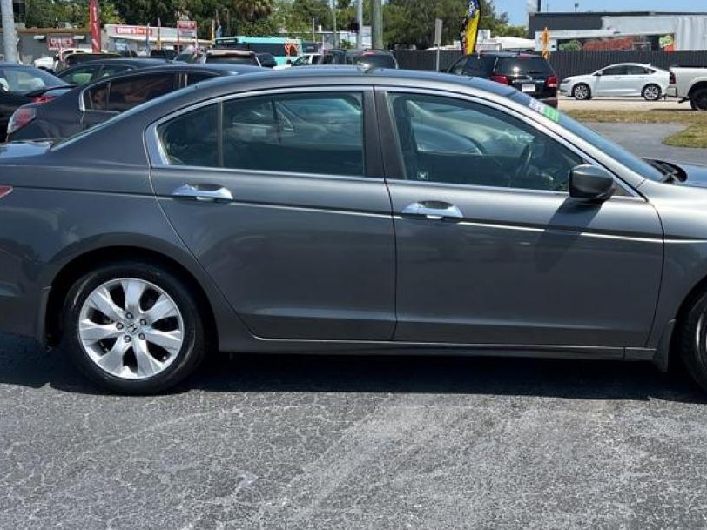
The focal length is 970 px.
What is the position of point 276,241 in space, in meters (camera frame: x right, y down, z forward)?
(-0.36, -0.11, 4.62)

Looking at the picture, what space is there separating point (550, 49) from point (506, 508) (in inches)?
2408

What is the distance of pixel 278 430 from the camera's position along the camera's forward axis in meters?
4.43

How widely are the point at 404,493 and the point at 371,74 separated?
6.92 ft

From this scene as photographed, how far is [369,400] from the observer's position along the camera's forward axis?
4780mm

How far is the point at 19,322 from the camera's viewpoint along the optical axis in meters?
4.90

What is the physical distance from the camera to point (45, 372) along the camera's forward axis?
529 centimetres

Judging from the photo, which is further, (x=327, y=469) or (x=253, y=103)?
(x=253, y=103)

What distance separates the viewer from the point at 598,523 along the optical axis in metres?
3.53

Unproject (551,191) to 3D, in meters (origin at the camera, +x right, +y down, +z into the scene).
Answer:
(0.94, -0.35, 4.53)

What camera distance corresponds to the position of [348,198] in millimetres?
4579

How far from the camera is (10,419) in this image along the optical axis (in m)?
4.64

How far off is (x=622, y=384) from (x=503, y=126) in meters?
1.49

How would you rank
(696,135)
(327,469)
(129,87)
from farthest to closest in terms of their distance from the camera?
(696,135)
(129,87)
(327,469)

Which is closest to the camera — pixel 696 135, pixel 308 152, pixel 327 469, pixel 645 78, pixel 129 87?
pixel 327 469

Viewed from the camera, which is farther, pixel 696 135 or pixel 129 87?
pixel 696 135

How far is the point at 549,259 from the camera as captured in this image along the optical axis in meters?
4.47

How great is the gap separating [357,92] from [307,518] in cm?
211

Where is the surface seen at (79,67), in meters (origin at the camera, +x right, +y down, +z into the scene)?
(-4.45, -3.22, 15.97)

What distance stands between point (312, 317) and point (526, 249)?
1.08 metres

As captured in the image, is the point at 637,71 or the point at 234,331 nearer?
the point at 234,331

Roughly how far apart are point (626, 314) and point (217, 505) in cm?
209

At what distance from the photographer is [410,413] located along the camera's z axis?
181 inches
